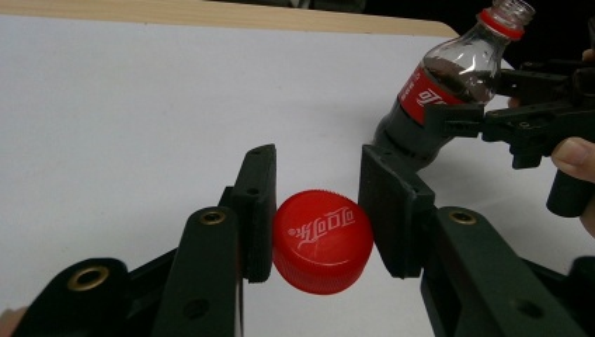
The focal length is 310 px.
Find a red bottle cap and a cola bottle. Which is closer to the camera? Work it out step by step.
Red bottle cap: pixel (322, 240), depth: about 8.9 cm
Cola bottle: pixel (449, 84), depth: about 22.8 cm
Compare the depths: 8.9 < 22.8
Closer: red bottle cap
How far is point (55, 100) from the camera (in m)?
0.234
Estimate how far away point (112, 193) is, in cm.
20.7
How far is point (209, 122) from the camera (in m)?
0.267
